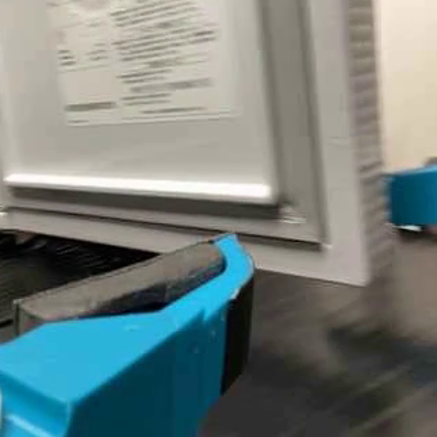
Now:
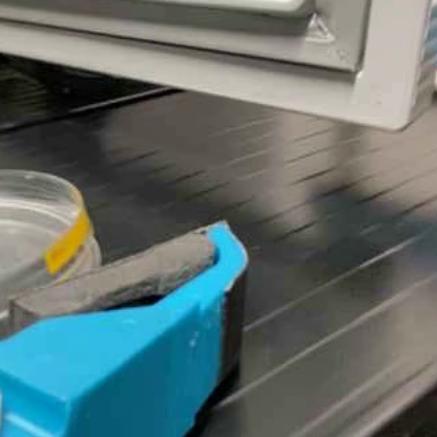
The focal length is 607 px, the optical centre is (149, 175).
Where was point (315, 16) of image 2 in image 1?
[286, 206]
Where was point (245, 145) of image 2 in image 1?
[262, 299]
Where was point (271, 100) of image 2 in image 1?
[267, 267]
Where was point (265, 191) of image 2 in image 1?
[276, 339]
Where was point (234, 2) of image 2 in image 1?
[228, 198]
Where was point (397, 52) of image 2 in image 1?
[346, 228]
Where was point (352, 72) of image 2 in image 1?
[319, 244]
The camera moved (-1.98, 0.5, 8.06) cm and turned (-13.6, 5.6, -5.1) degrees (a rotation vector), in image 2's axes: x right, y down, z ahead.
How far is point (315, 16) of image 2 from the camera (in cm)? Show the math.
In image 1: (286, 206)
Lens distortion: small
Corrected for the turn = (286, 206) rotated by (13.6, -5.6, 5.1) degrees = (229, 71)
Disparity in x = 229 - 315 = -86 px
Pixels from centre = 229 - 149 = 80 px
Depth = (focal length * move right - pixels from centre * move ahead) / disparity = (607 * (-1.98) - 80 * 8.06) / (-86) = (-1201.86 - 644.8) / (-86) = -1846.66 / (-86) = 21.5 cm
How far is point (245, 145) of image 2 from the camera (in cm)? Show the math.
In image 1: (262, 299)
Lens distortion: small
Corrected for the turn = (262, 299) rotated by (13.6, -5.6, 5.1) degrees = (195, 159)
Disparity in x = 195 - 245 = -50 px
Pixels from centre = 195 - 149 = 46 px
Depth = (focal length * move right - pixels from centre * move ahead) / disparity = (607 * (-1.98) - 46 * 8.06) / (-50) = (-1201.86 - 370.76) / (-50) = -1572.62 / (-50) = 31.5 cm
